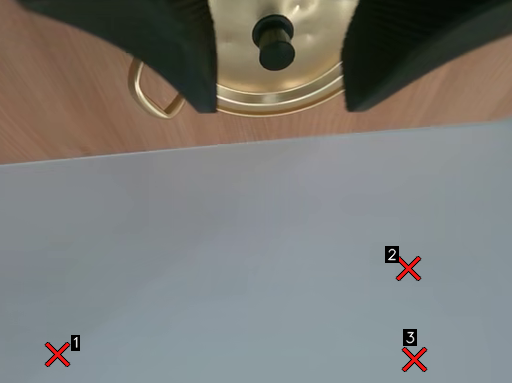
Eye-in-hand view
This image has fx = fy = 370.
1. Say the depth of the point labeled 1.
~33.5 cm
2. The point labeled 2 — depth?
~37.2 cm
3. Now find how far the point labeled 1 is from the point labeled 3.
~32.4 cm
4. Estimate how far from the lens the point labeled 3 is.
~32.8 cm
